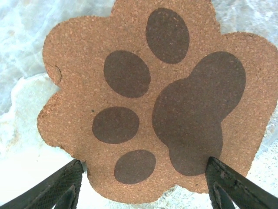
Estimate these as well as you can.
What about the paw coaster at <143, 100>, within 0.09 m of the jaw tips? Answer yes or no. Yes.
